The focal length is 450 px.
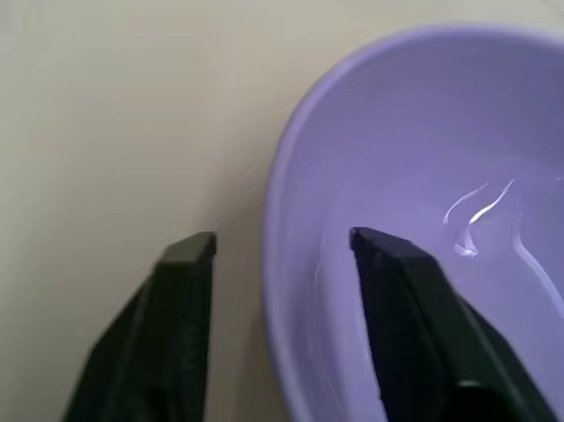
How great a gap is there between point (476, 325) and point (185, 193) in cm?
9.2

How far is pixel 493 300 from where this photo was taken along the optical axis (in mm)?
139

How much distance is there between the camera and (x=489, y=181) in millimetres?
139

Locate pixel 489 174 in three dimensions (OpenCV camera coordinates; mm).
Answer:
(64, -11, 139)

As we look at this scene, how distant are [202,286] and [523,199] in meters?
0.111

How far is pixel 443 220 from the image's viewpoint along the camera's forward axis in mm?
138

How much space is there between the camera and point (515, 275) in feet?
0.466

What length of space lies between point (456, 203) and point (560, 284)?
4.2 centimetres

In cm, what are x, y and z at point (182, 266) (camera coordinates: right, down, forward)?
(-1.6, 0.9, 7.3)

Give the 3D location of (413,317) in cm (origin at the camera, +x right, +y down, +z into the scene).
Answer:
(2.0, 1.6, 6.8)

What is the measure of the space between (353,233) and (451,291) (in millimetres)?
25

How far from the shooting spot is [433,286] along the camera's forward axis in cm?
7.1

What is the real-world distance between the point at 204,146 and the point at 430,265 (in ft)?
0.287

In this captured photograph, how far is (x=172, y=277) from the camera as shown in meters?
0.072

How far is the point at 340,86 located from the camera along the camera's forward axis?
0.306 ft

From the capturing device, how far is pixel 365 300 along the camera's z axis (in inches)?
3.49

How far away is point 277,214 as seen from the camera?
83mm

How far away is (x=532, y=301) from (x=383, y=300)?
8.7cm
